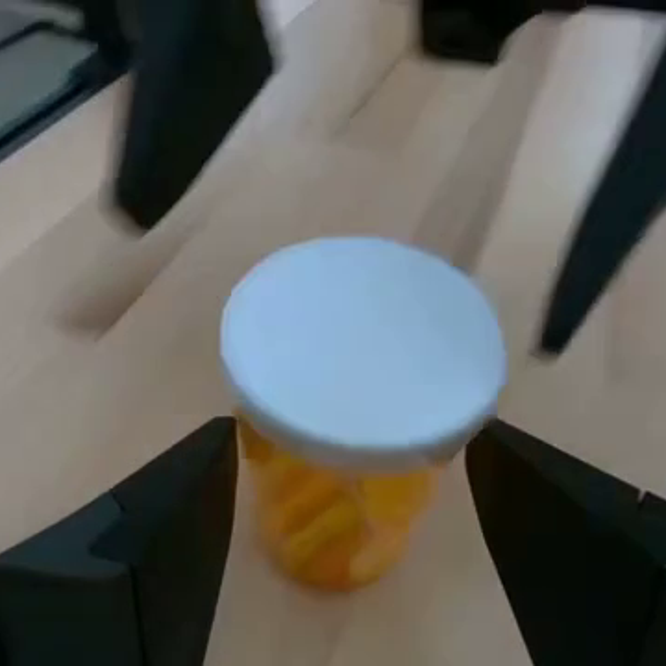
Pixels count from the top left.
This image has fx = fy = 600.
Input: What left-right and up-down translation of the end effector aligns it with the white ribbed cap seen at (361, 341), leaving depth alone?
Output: 0.0 cm right, 2.2 cm up
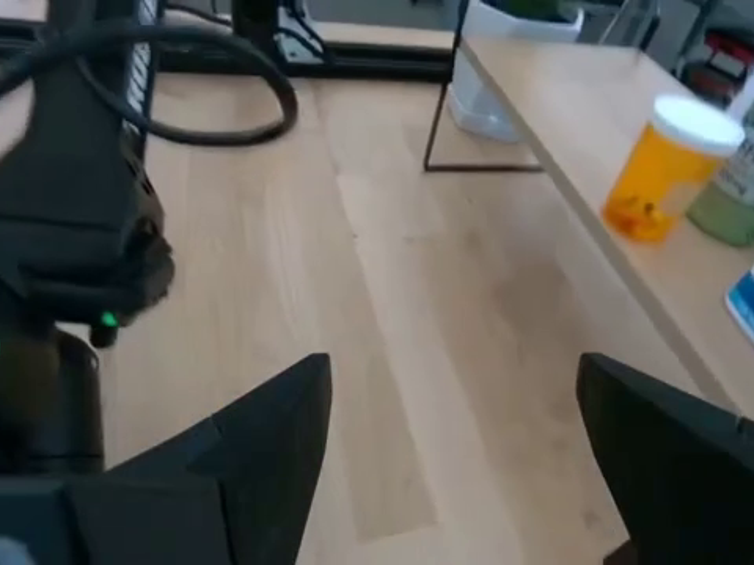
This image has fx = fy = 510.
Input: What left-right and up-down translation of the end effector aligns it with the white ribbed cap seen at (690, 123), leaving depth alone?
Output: 12.6 cm right, 4.4 cm up
